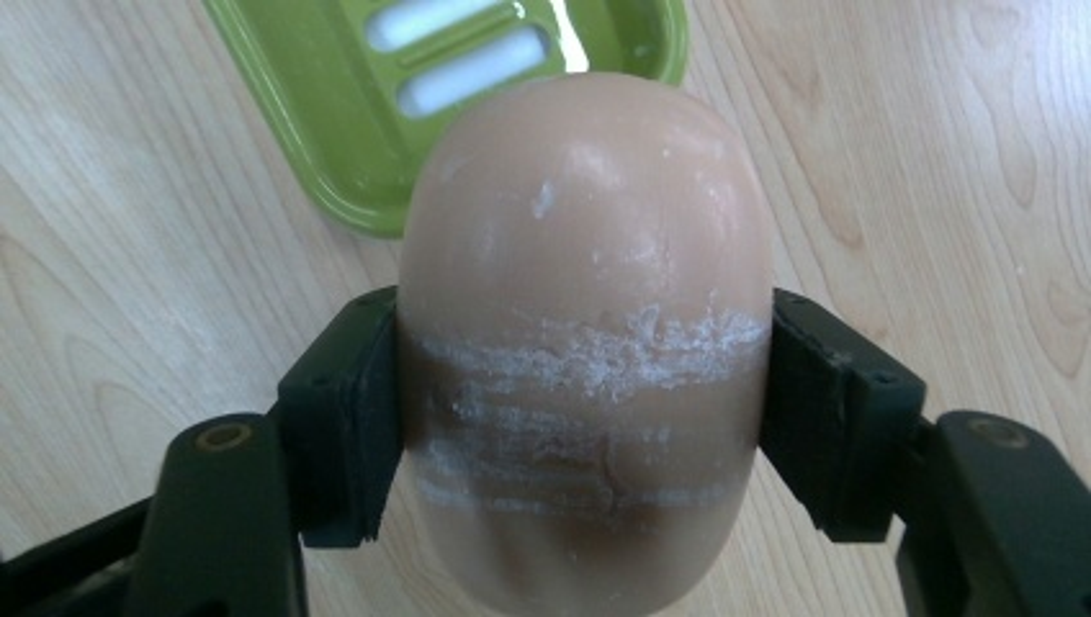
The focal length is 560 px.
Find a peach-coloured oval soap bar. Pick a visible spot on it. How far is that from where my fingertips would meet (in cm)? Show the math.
Where the fingertips would meet: at (588, 340), depth ≈ 11.2 cm
Peach-coloured oval soap bar: at (585, 294), depth ≈ 6.5 cm
Forward = object depth − fingertip depth = 6.5 − 11.2 = -4.7 cm
Right of the fingertips ≈ -0.4 cm
Down from the fingertips ≈ -0.8 cm
Distance = √(forward² + right² + down²) = √((-4.7)² + (-0.4)² + (-0.8)²) = 4.8 cm
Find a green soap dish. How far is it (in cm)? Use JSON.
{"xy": [366, 70], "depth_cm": 12.5}
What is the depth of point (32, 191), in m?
0.15
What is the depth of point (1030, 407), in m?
0.19
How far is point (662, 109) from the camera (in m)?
0.07
